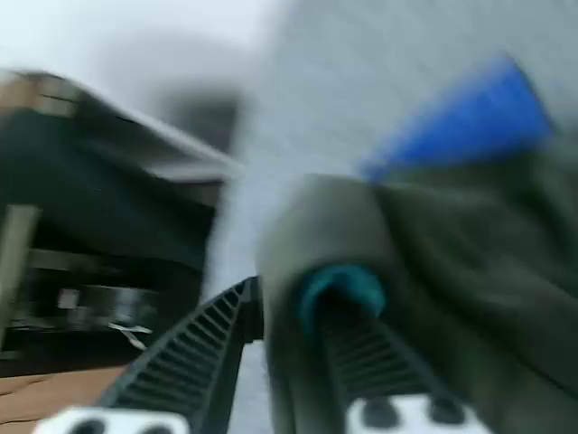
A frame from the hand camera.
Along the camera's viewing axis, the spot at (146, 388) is 8.4 cm out.
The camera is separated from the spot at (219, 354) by 9.6 cm.
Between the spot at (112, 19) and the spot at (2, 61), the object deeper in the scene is the spot at (2, 61).
